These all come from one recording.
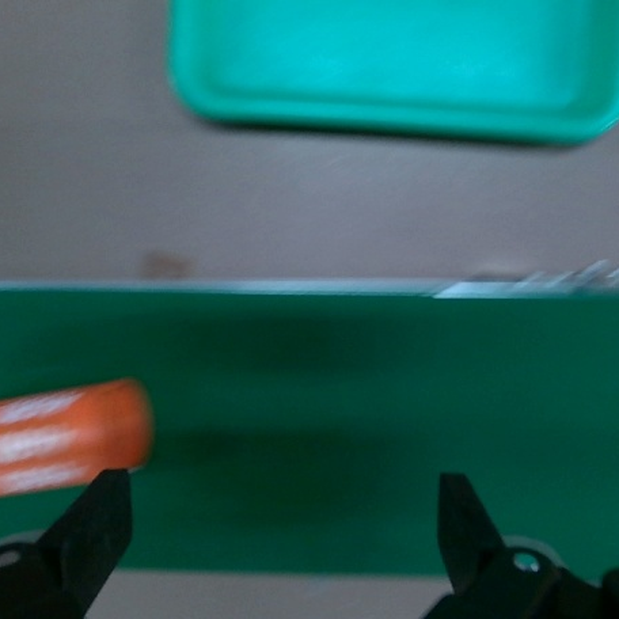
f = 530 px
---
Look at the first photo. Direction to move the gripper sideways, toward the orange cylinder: left.
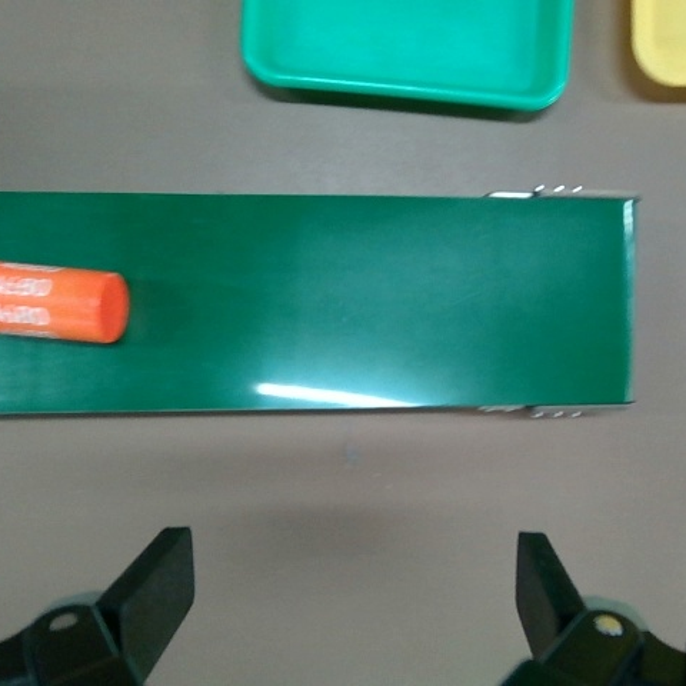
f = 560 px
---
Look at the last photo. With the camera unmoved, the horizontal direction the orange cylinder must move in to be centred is right.
